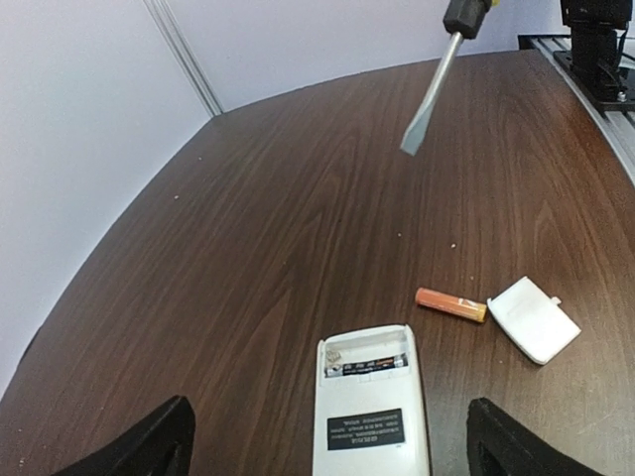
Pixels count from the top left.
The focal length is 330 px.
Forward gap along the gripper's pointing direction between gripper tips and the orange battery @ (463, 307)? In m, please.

0.08 m

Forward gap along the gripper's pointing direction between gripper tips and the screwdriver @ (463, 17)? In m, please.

0.05 m

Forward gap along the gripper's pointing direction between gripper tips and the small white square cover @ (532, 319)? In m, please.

0.06 m

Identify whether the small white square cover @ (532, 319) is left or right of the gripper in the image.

right

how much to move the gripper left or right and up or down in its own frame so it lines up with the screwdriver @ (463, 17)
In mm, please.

45 mm to the right; 121 mm up

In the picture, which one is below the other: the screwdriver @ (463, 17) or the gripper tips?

the gripper tips

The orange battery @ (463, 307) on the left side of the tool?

no

